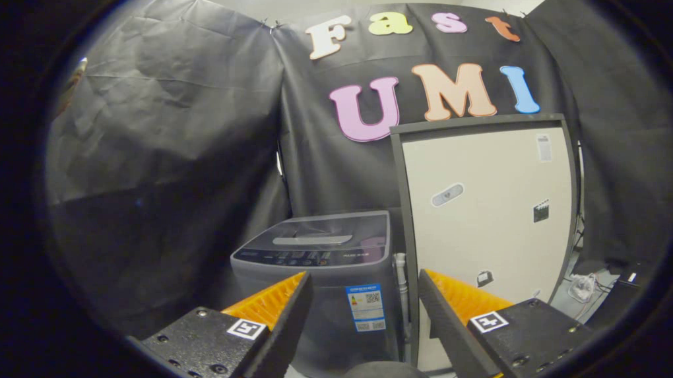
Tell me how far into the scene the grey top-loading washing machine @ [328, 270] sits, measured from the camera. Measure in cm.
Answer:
36.6 cm
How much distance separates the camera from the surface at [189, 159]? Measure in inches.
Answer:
20.8 in
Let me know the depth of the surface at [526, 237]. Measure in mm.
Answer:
270 mm
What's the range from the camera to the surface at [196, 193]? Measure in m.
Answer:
0.561 m
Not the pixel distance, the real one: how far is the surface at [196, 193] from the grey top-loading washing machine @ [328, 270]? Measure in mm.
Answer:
481 mm
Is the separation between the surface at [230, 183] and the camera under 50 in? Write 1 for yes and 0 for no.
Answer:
1
